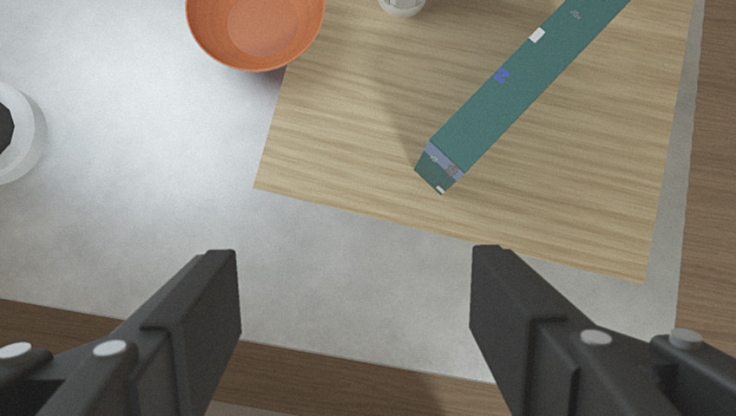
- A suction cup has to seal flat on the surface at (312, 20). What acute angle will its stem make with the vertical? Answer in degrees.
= 48
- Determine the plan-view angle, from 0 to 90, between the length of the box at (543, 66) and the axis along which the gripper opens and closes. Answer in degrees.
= 45
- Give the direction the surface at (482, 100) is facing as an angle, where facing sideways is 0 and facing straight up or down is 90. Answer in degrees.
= 90
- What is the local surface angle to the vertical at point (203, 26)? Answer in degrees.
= 39
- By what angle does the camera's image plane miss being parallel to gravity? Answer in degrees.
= 83
